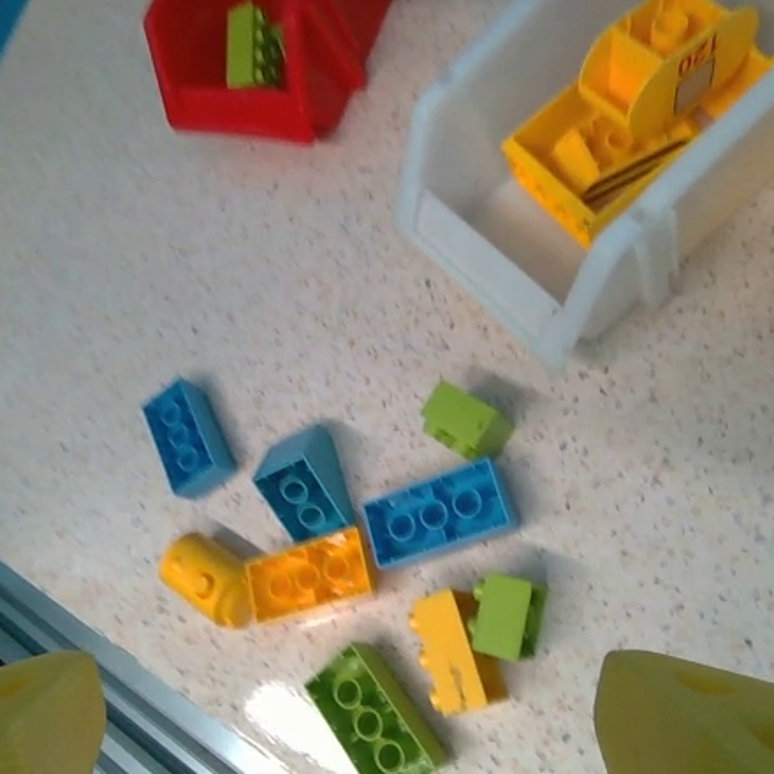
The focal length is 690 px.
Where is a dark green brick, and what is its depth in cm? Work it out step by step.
Position in the image: (373, 725)
Endpoints: (342, 747), (411, 698)
Size in pixels = √((411 - 342)² + (747 - 698)²) = 85 px
True size ≈ 3.7 cm
Distance from the camera = focal length × true size / size in pixels = 690 × 3.7 / 85 = 30.0 cm
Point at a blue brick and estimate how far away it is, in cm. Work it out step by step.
Position in the image: (440, 512)
Endpoints: (428, 479), (451, 549)
Size in pixels = √((451 - 428)² + (549 - 479)²) = 74 px
True size ≈ 3.4 cm
Distance from the camera = focal length × true size / size in pixels = 690 × 3.4 / 74 = 31.7 cm
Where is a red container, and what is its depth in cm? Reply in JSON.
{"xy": [213, 95], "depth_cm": 41.9}
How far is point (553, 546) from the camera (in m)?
0.302
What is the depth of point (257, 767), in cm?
33.9
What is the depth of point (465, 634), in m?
0.279
